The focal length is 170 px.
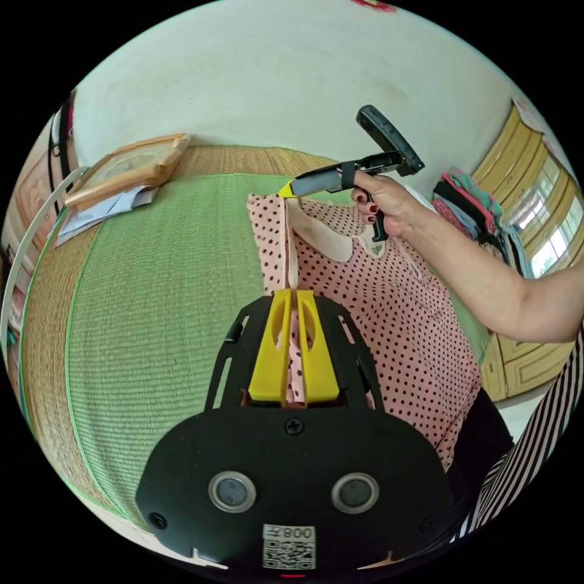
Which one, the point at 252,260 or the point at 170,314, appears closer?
the point at 170,314

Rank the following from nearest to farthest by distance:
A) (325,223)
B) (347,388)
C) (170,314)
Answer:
(347,388) < (170,314) < (325,223)

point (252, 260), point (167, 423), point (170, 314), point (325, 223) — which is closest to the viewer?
point (167, 423)

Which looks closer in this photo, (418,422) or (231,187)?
(418,422)

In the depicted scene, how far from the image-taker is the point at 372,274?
12.42 inches

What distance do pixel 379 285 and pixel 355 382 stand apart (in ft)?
0.926

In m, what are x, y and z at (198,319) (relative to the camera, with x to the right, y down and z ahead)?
(-0.123, 0.028, 0.199)

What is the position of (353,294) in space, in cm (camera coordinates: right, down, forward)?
(9.7, -0.5, 27.2)

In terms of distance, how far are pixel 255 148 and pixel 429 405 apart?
84.1 cm

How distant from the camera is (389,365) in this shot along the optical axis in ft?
0.778

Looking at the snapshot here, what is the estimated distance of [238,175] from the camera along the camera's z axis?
35.5 cm

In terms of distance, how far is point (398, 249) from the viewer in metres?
0.390

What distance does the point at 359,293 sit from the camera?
27.7cm

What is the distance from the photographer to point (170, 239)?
233 millimetres

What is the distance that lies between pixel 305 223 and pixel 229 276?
0.178m

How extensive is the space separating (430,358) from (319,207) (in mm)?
399

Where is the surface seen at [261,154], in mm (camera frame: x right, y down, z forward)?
(-110, -472, 446)

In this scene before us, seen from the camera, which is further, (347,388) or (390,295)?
(390,295)

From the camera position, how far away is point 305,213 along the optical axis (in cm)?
33.1

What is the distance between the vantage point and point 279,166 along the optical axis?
16.91 inches

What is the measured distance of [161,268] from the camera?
0.688ft

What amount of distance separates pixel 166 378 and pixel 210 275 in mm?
148

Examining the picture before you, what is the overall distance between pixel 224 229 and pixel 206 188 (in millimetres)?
144
